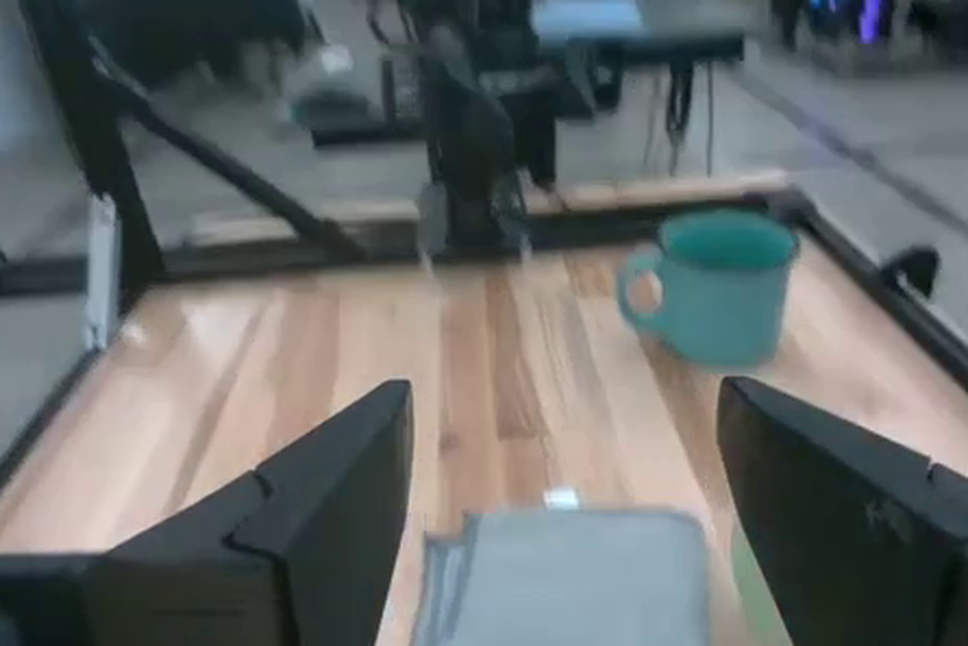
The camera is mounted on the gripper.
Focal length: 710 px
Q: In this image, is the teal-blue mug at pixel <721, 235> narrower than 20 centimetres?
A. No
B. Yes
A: B
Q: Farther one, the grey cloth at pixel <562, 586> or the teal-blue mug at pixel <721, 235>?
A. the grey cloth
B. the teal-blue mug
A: B
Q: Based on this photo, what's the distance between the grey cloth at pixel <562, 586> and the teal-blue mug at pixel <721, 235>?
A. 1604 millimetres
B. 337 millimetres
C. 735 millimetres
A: B
